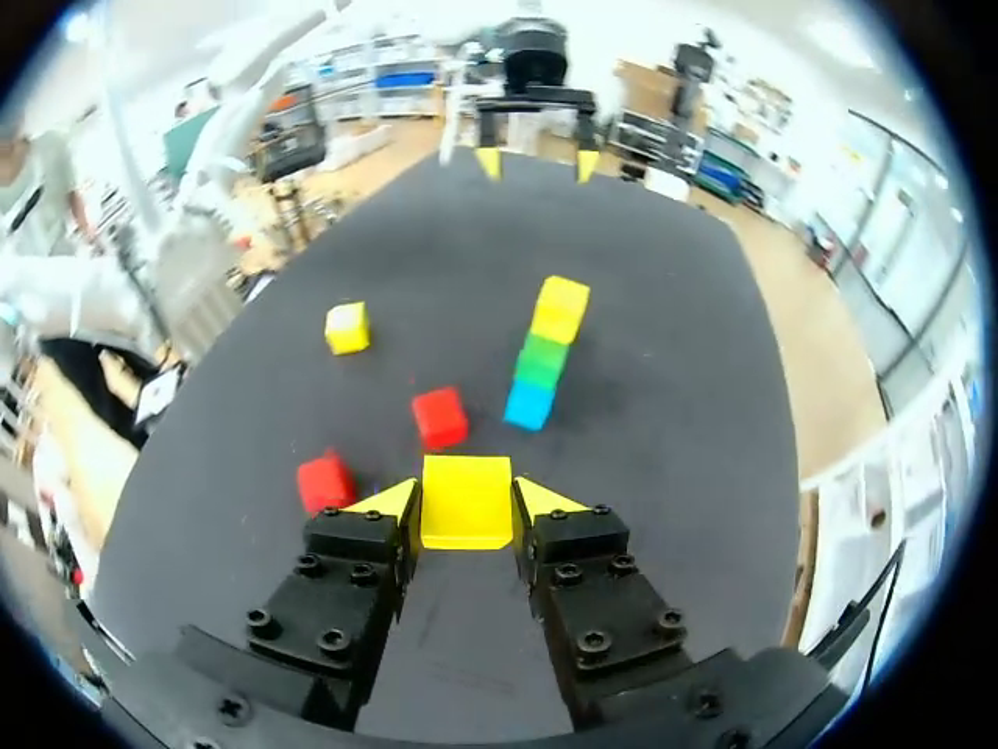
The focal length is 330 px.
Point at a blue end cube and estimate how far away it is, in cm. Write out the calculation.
Pixel: (527, 406)
Edge pixels: (509, 401), (550, 411)
Size in pixels = sqrt((550 - 509)^2 + (411 - 401)^2) = 42 px
Real size: about 3.1 cm
Distance = focal length * real size / size in pixels = 330 * 3.1 / 42 = 24.4 cm
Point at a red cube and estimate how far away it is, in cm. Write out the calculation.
Pixel: (438, 412)
Edge pixels: (432, 392), (449, 445)
Size in pixels = sqrt((449 - 432)^2 + (445 - 392)^2) = 56 px
Real size: about 4.0 cm
Distance = focal length * real size / size in pixels = 330 * 4.0 / 56 = 23.6 cm
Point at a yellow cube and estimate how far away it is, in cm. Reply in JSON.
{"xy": [348, 334], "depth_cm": 27.6}
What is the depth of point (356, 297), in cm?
34.0
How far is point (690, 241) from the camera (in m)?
0.446
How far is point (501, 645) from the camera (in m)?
0.158
